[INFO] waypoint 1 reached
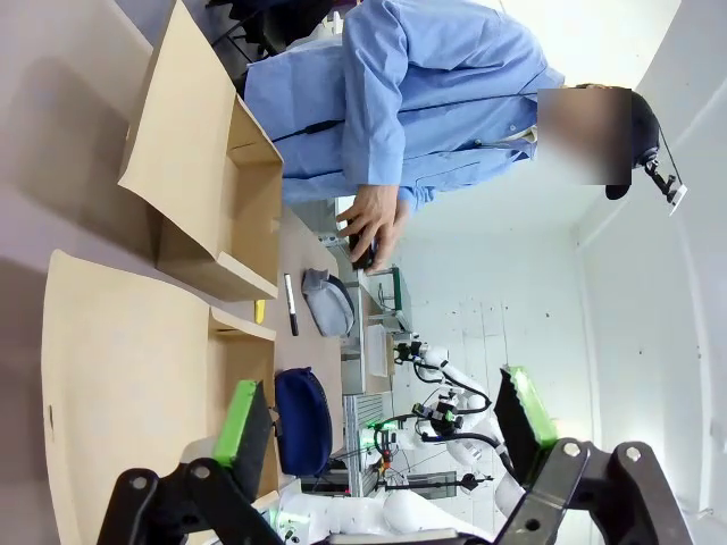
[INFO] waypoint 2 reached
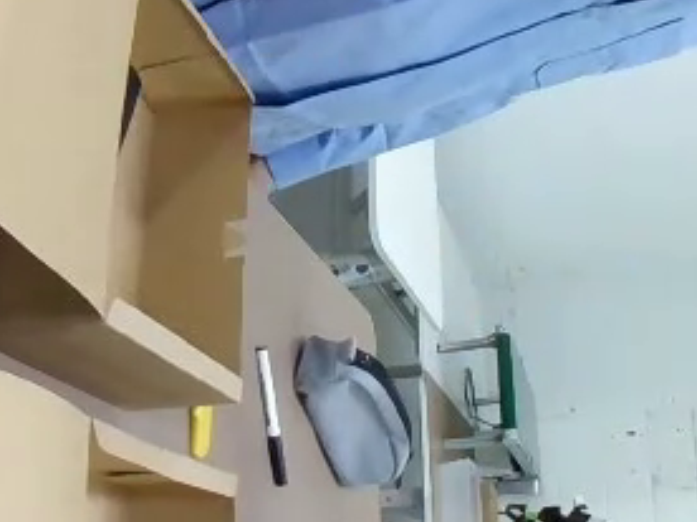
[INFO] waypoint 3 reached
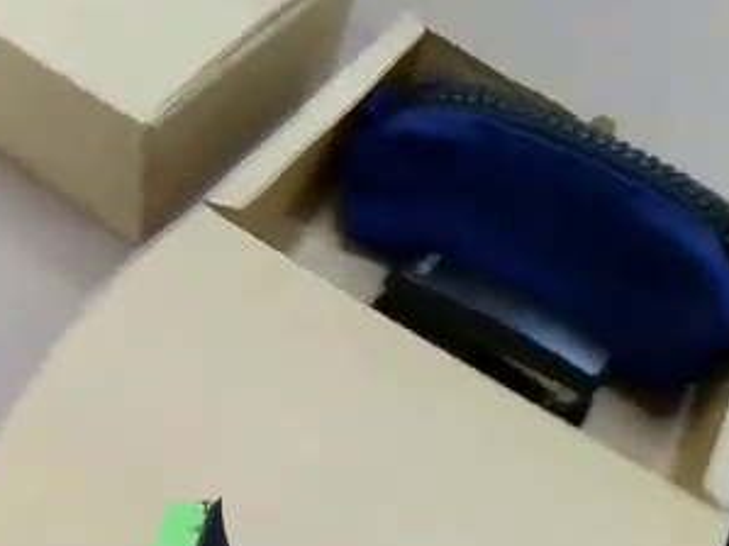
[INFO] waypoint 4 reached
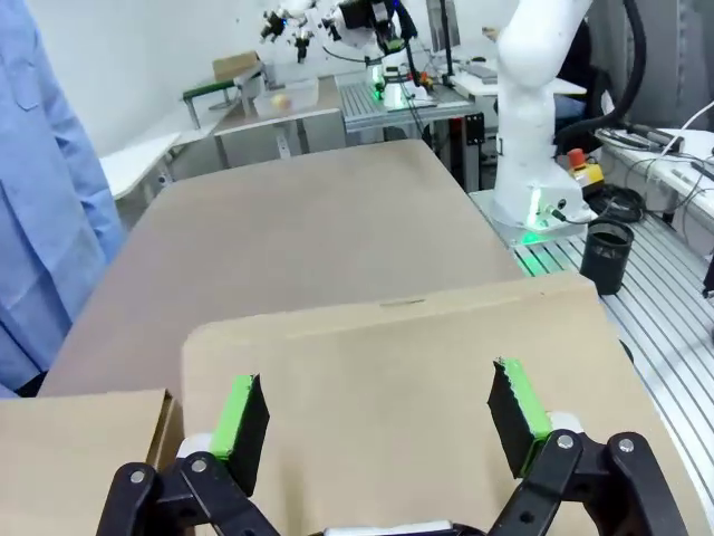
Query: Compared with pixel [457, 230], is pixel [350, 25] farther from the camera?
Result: yes
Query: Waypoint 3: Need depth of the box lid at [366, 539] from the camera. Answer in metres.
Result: ~0.3m
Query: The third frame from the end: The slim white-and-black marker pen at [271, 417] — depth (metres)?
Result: ~0.9m
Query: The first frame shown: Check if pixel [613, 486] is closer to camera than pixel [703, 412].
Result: yes
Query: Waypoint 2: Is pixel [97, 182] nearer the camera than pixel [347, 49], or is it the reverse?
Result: pixel [97, 182]
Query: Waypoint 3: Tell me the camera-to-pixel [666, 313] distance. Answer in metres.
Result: ~0.4m
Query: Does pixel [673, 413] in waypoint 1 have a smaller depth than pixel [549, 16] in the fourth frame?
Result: no
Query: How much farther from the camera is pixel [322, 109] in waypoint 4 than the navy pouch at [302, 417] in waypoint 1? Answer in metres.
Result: 0.8m
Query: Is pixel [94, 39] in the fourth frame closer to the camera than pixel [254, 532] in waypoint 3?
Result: no
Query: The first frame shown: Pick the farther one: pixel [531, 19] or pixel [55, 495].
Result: pixel [531, 19]
